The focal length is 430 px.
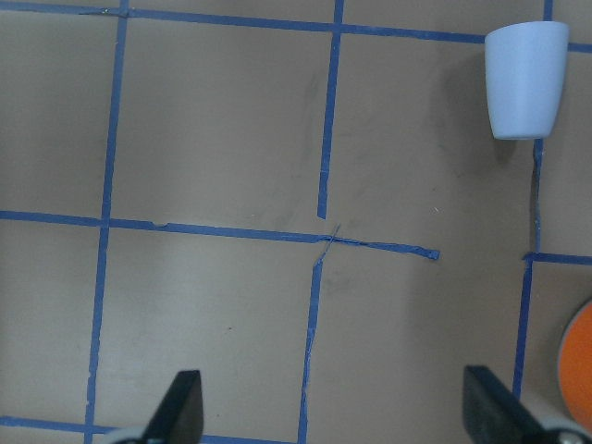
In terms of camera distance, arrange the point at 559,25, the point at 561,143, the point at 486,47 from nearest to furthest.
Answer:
the point at 559,25 < the point at 486,47 < the point at 561,143

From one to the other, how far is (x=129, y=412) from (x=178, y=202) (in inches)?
9.70

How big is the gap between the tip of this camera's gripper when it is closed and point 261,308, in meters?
0.333

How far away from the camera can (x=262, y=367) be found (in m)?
0.488

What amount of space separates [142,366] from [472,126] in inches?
18.22

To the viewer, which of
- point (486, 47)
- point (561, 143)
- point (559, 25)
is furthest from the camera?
point (561, 143)

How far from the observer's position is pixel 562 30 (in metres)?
0.415

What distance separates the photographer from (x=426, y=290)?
486mm

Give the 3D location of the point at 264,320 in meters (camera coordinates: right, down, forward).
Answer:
(-0.038, 0.110, 0.487)

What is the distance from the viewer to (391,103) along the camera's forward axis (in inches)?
19.06

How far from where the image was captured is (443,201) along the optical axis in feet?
1.591

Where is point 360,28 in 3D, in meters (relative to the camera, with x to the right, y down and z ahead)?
(0.071, -0.220, 0.483)

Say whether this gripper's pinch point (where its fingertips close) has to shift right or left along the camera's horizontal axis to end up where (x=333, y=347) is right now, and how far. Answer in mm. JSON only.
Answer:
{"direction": "right", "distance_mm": 29}

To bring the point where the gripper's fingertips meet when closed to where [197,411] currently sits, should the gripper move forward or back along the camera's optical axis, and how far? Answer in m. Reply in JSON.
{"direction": "back", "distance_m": 0.020}

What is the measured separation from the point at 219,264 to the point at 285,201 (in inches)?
4.06

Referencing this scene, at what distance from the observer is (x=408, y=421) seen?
1.599 ft

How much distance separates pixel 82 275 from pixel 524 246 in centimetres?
50.1

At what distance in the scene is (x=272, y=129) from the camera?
0.485m

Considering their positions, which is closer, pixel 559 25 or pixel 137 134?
pixel 559 25

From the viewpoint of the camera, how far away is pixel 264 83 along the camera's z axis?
0.484m

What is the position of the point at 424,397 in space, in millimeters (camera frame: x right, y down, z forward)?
(144, 197, 487)

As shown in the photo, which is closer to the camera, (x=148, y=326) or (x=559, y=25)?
(x=559, y=25)

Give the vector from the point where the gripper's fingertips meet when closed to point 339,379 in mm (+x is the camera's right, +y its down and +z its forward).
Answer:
(36, 120, 327)

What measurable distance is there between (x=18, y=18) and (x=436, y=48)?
0.475 metres

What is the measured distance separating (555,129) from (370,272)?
26.6cm

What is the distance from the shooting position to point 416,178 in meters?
0.485
